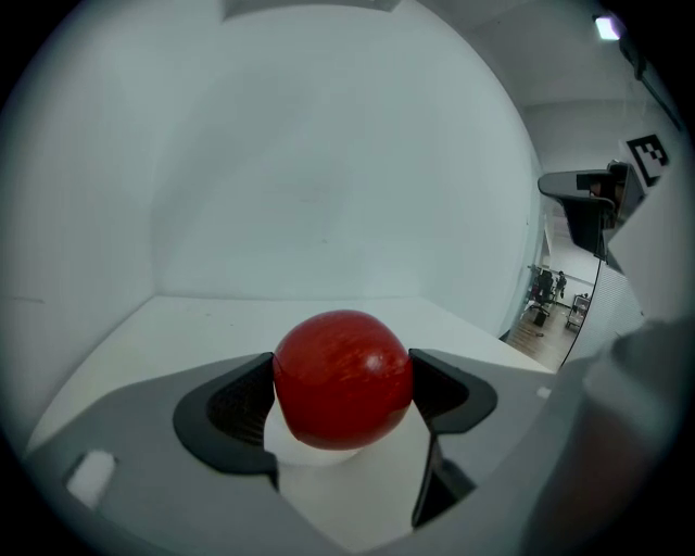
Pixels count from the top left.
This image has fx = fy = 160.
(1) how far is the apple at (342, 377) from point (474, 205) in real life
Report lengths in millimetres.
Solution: 657 mm.
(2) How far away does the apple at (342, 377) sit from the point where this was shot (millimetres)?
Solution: 68 mm.
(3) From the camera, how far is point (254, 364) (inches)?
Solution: 2.9 in.
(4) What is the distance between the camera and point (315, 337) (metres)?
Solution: 0.079 m.
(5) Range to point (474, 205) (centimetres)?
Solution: 45.9 cm.
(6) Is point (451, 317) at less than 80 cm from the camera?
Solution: Yes.
